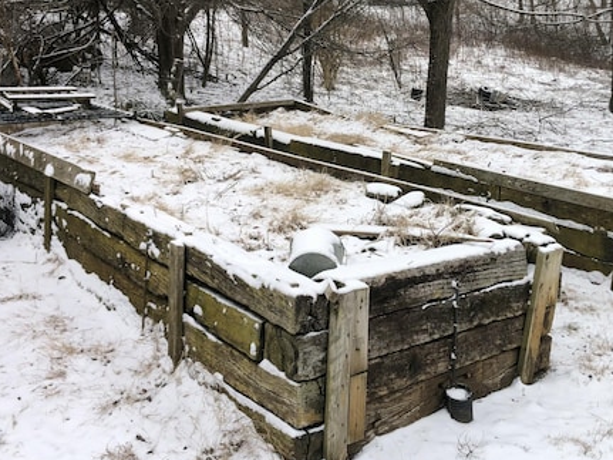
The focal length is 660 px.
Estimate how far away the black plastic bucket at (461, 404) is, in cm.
377.3
